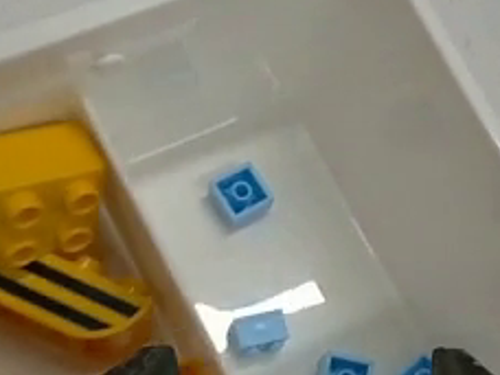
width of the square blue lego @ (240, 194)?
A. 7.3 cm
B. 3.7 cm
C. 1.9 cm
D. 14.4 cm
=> C.
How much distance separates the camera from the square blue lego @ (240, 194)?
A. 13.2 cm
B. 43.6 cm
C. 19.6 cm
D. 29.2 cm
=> D.
